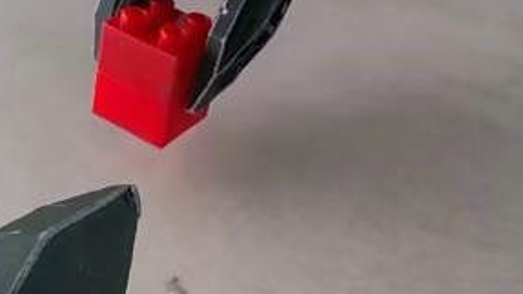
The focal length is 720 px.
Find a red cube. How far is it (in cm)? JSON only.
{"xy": [153, 72], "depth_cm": 24.8}
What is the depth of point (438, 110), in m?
0.319
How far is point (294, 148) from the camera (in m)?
0.286
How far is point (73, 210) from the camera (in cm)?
8.4
